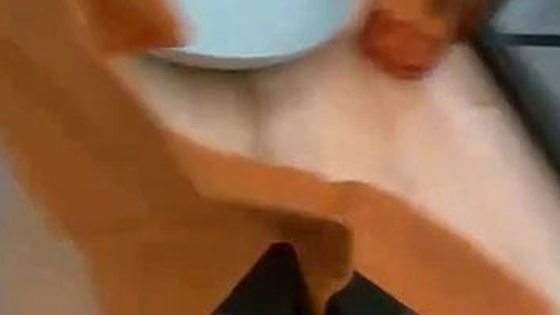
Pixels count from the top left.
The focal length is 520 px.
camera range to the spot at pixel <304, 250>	10.1 cm
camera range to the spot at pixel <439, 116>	34.5 cm
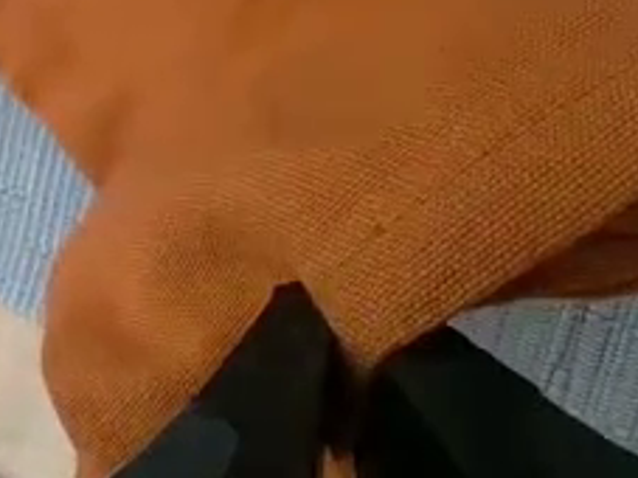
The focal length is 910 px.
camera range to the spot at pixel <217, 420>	7.0 cm
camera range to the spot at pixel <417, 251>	9.4 cm
